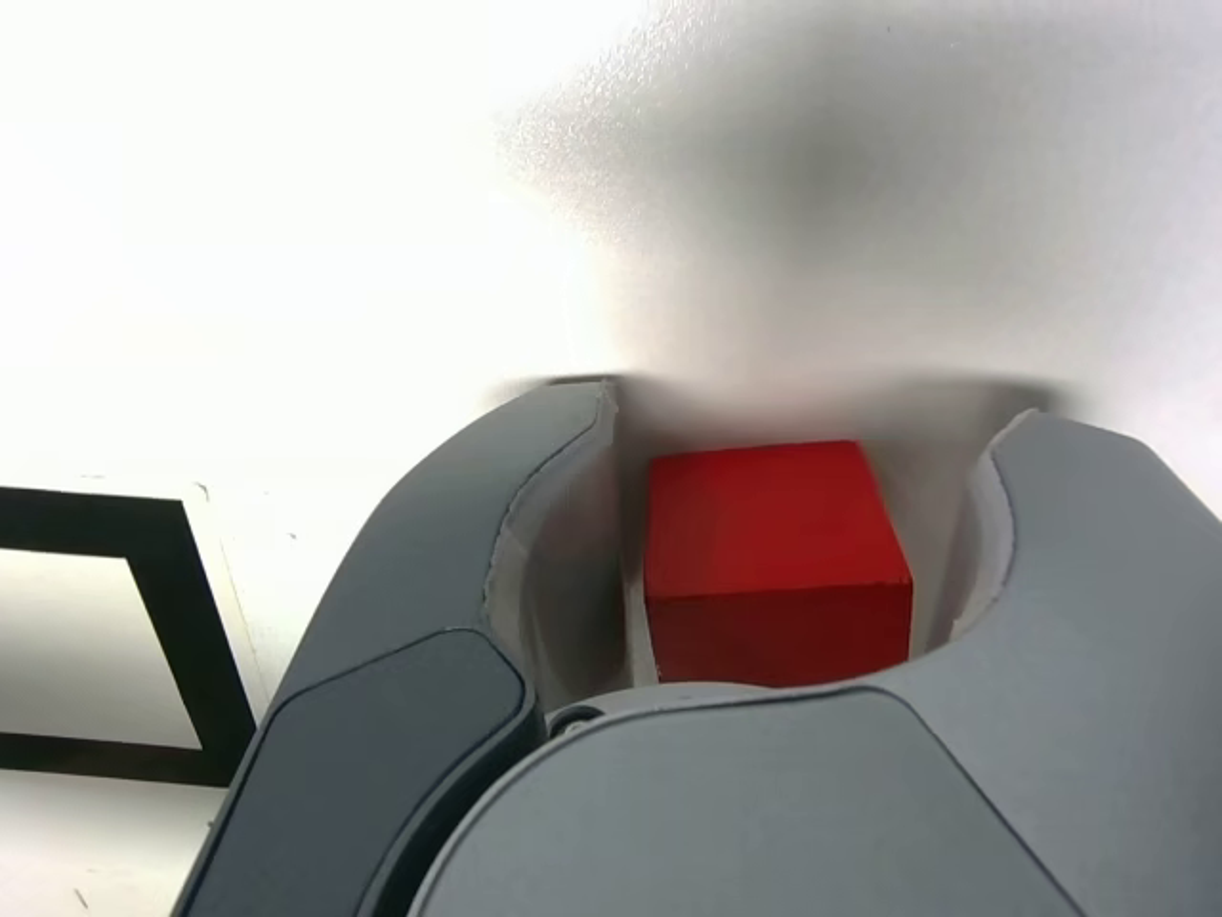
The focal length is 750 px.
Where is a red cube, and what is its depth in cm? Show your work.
Position in the image: (774, 554)
Opposite edges: (645, 575), (904, 557)
Apparent size = √((904 − 645)² + (575 − 557)²) = 260 px
Actual size ≈ 4.0 cm
Depth = focal length × actual size / apparent size = 750 × 4.0 / 260 = 11.5 cm
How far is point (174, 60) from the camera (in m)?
0.113
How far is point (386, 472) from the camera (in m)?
0.152
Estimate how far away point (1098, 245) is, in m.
0.118
